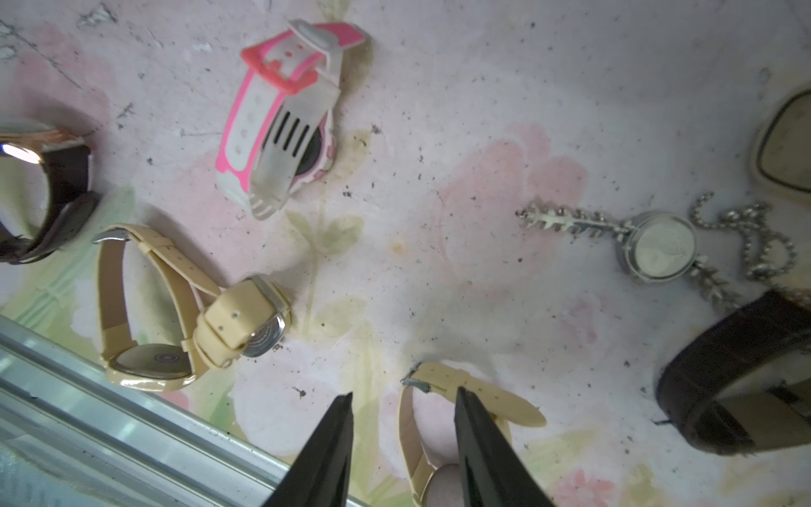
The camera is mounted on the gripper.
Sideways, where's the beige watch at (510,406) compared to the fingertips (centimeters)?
4.2 to the right

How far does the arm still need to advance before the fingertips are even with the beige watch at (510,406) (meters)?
0.012

